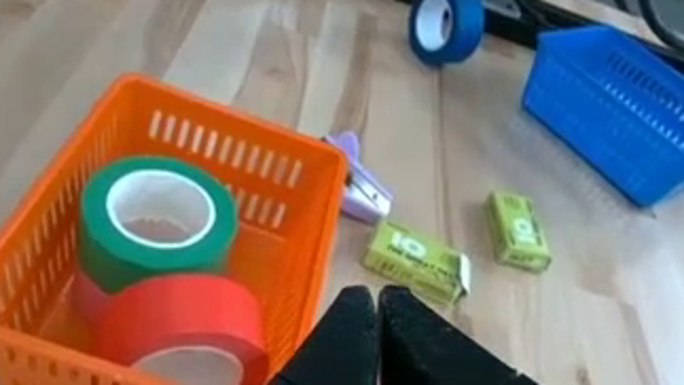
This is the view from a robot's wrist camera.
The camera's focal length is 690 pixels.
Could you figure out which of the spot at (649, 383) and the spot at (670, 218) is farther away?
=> spot at (670, 218)
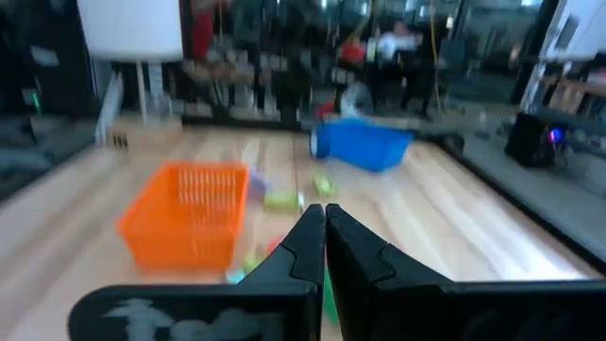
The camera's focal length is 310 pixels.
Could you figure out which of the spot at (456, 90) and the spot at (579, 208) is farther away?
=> spot at (456, 90)
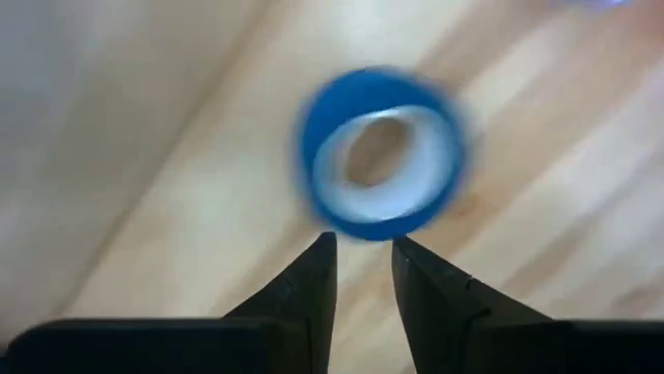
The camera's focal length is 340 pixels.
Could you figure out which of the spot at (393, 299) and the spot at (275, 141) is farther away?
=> spot at (393, 299)
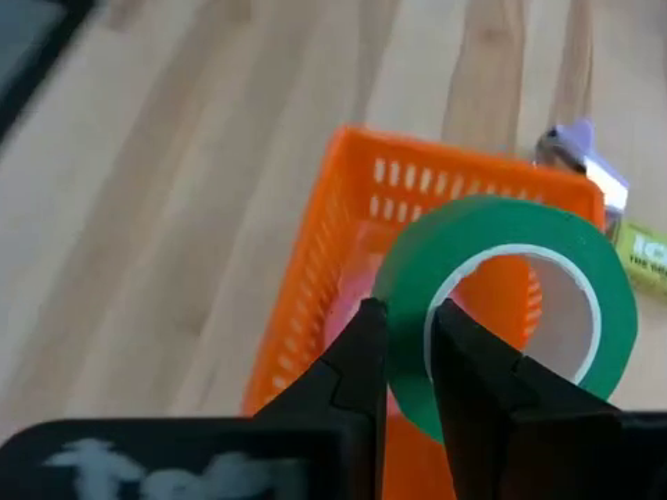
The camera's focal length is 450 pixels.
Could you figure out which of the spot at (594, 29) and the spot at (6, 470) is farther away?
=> spot at (594, 29)
